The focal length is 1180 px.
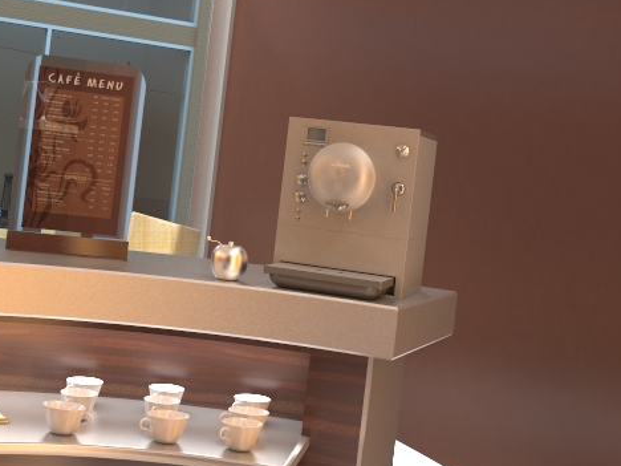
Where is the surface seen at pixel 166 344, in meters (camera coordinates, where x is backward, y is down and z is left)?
(-2.45, 0.23, 0.30)

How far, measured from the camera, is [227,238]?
24.8 ft

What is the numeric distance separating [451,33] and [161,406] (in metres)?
3.68

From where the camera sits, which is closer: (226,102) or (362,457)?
(362,457)

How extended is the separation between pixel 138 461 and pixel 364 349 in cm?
47

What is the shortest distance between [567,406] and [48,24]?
165 inches

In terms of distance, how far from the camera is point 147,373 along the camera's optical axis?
2.45m

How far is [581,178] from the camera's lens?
449 centimetres

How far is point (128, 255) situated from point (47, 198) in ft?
0.83

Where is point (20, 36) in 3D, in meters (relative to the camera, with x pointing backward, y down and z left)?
(-7.06, -1.20, 1.78)

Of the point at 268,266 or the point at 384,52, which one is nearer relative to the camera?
the point at 268,266

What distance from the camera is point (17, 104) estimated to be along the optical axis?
7104 millimetres

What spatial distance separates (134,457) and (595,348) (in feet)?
8.52

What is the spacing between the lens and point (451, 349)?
210 inches

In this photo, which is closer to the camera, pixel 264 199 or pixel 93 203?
pixel 93 203

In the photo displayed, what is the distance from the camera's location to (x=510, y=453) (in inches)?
190

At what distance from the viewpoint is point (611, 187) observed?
4285 millimetres

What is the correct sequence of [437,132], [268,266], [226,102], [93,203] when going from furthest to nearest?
1. [226,102]
2. [437,132]
3. [93,203]
4. [268,266]

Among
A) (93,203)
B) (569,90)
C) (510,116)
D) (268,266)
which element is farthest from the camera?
(510,116)

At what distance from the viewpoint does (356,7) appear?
639cm

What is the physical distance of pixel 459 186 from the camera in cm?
538

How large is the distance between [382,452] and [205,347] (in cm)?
44

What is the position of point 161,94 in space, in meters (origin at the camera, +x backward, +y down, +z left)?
(-7.58, -0.90, 0.97)
